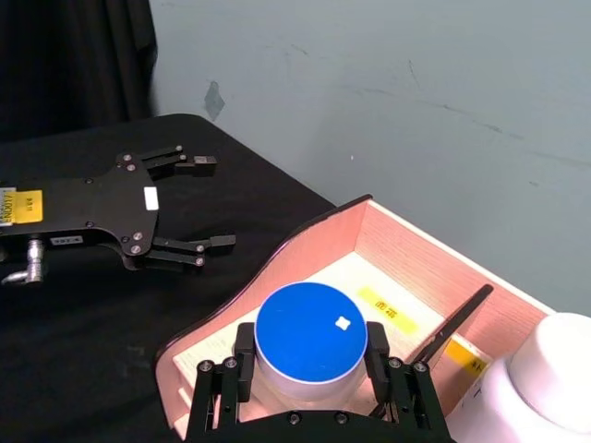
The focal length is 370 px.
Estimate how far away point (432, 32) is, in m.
0.350
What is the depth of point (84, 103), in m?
0.804
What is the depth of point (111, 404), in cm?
27.4
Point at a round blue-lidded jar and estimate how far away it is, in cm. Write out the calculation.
Location: (310, 329)
Edges: (311, 282), (311, 400)
Apparent size = 400 - 282 = 118 px
Physical size ~ 4.7 cm
Depth = focal length * physical size / apparent size = 370 * 4.7 / 118 = 14.7 cm
